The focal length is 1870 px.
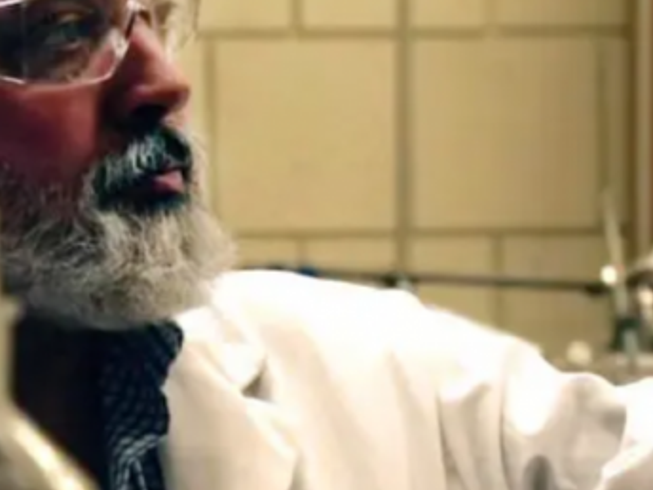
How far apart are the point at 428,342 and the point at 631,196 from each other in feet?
2.75

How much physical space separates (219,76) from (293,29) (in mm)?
108

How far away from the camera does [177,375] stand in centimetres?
144

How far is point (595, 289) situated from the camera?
211cm

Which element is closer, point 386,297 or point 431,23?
point 386,297

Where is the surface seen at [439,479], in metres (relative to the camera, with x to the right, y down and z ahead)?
(0.09, 0.18, 1.44)

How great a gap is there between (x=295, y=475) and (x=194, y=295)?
162 mm

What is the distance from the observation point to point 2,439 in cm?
60

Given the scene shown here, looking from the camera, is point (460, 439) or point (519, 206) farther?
point (519, 206)

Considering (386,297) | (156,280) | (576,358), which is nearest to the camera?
(156,280)

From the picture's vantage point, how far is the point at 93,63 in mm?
1322

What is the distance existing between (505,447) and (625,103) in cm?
94

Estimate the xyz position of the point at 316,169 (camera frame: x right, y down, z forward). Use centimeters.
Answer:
(-1, -9, 226)

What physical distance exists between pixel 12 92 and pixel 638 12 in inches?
43.6

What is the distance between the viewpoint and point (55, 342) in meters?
1.37

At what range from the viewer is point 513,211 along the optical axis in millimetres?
2292

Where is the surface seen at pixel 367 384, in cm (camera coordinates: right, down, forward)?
(3, 11, 148)

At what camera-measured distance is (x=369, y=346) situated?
1512 millimetres

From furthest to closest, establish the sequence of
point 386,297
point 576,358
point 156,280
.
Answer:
1. point 576,358
2. point 386,297
3. point 156,280

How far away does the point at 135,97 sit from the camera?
4.36ft

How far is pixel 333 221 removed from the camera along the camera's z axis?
2264mm

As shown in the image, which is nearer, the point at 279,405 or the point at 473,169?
the point at 279,405

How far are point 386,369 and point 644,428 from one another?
210mm
